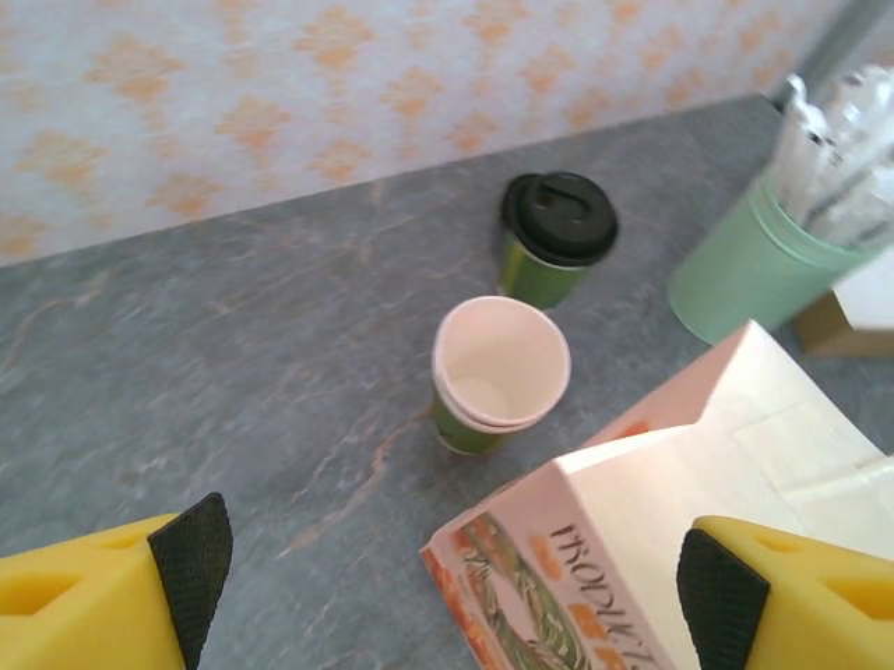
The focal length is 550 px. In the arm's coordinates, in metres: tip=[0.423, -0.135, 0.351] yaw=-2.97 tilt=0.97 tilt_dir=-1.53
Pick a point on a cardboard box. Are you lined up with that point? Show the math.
Cardboard box: at (553, 572)
Spot straight below the gripper: (368, 615)
Offset right in the picture ≈ 0.060 m
Offset up in the picture ≈ 0.006 m
Picture right, in the arm's axes = (cos(yaw), sin(yaw)) = (cos(-2.97), sin(-2.97)) = (-0.985, -0.171)
Picture up, in the arm's axes = (-sin(yaw), cos(yaw)) = (0.171, -0.985)
Move = offset right × picture right + offset up × picture up = 0.060 × (-0.985, -0.171) + 0.006 × (0.171, -0.985) = (-0.058, -0.016) m
Goal = tip + move = (0.423, -0.135) + (-0.058, -0.016) = (0.365, -0.151) m
Distance to move = √((-0.058)² + (-0.016)²) = 0.060 m
Lined up (within 0.02 m)? 0.060 ≥ 0.02, so no
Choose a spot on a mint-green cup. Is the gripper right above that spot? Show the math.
Mint-green cup: at (759, 268)
Spot straight below the gripper: (368, 615)
Offset right in the picture ≈ 0.296 m
Offset up in the picture ≈ 0.246 m
Picture right, in the arm's axes = (cos(yaw), sin(yaw)) = (cos(-2.97), sin(-2.97)) = (-0.985, -0.171)
Picture up, in the arm's axes = (-sin(yaw), cos(yaw)) = (0.171, -0.985)
Move = offset right × picture right + offset up × picture up = 0.296 × (-0.985, -0.171) + 0.246 × (0.171, -0.985) = (-0.249, -0.293) m
Goal = tip + move = (0.423, -0.135) + (-0.249, -0.293) = (0.174, -0.428) m
Distance to move = √((-0.249)² + (-0.293)²) = 0.385 m
Lined up (within 0.02 m)? 0.385 ≥ 0.02, so no
